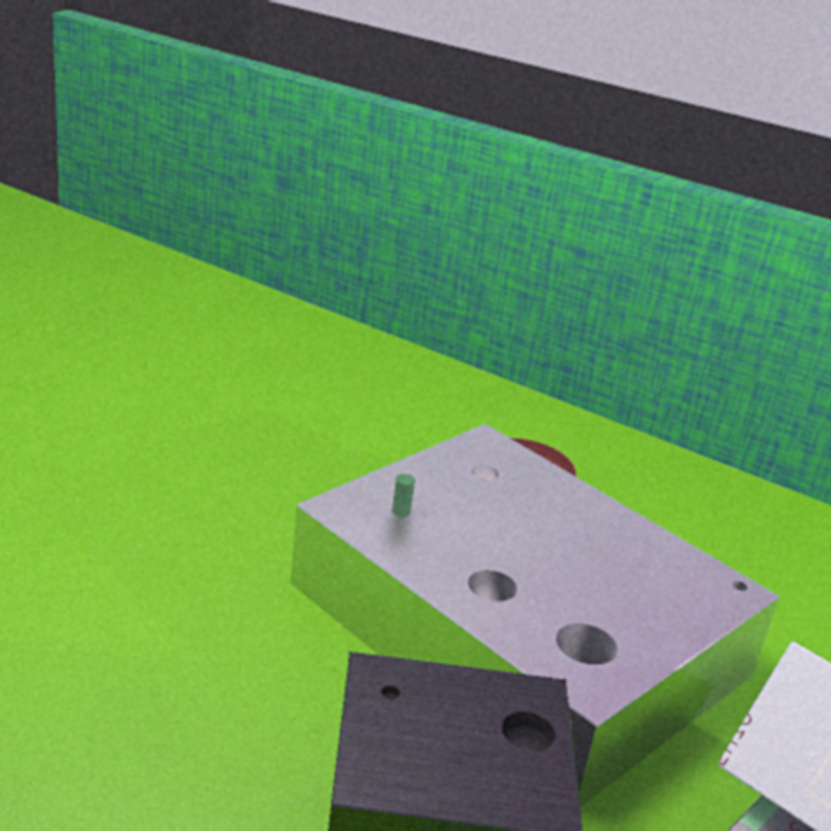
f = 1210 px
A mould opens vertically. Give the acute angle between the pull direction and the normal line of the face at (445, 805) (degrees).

Approximately 0 deg.

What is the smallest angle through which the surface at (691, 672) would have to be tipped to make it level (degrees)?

Approximately 90 deg.

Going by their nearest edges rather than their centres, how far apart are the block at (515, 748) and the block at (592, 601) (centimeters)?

Approximately 0.7 centimetres.

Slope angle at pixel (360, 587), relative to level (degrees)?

Approximately 90 deg.

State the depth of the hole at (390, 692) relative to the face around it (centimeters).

Approximately 0.4 centimetres.

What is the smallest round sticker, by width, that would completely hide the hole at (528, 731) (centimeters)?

Approximately 1.9 centimetres.

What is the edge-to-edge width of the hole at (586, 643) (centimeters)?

Approximately 2.5 centimetres.

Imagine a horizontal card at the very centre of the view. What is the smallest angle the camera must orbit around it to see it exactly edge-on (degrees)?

Approximately 30 deg.

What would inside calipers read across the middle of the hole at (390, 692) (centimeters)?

Approximately 0.7 centimetres.

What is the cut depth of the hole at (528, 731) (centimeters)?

Approximately 0.7 centimetres.

